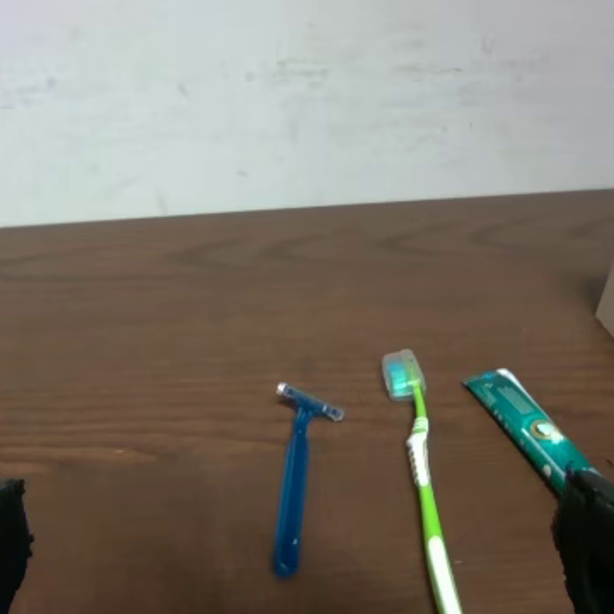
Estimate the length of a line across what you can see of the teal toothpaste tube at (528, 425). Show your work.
True span ≈ 2.5 cm
Opposite edges: (512, 440), (544, 413)
Span in pixels = √((544 - 512)² + (440 - 413)²) = 42 px
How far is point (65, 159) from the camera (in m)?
0.56
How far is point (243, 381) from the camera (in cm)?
37.9
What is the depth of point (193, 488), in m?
0.30
